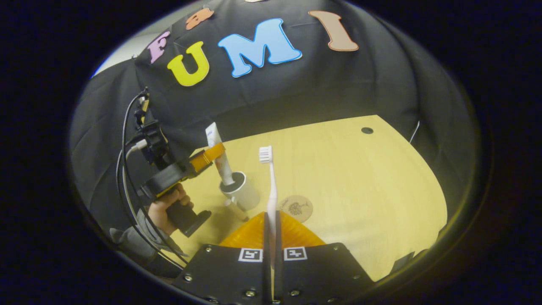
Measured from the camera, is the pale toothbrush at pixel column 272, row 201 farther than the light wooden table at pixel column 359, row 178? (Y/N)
N
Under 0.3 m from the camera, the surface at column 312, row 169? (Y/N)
N
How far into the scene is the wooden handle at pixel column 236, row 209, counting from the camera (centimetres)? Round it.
27 cm
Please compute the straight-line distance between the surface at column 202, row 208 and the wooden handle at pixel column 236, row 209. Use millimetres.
200 mm
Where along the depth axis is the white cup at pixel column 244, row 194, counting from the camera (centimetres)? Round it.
31 cm
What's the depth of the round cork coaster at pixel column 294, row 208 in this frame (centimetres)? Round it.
31 cm
